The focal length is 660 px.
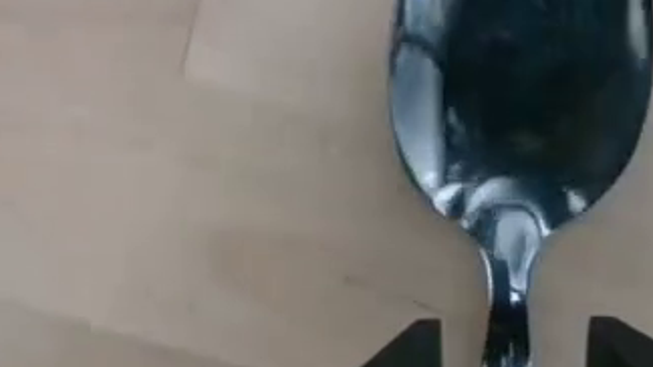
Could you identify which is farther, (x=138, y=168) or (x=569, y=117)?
(x=138, y=168)

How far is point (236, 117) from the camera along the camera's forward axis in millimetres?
110

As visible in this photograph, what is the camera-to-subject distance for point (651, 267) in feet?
0.344

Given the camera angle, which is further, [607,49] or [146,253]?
[146,253]

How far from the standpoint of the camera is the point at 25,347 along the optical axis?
122mm

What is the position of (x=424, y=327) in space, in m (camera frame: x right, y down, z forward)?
(0.015, 0.022, 0.097)

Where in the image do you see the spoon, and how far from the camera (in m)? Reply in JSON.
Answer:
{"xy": [516, 89], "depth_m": 0.092}

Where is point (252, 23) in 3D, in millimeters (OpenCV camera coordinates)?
(-11, -25, 108)

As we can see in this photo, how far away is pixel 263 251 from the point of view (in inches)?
4.47

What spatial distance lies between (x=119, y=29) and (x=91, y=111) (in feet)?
0.046

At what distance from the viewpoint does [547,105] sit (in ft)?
0.301

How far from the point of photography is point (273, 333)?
0.116 meters

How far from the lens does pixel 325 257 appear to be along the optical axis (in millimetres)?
112

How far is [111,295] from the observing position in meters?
0.118

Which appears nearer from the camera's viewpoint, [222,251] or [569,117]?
[569,117]

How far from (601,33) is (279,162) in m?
0.054

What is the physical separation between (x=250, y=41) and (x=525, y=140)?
46mm

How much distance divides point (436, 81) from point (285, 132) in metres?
0.028
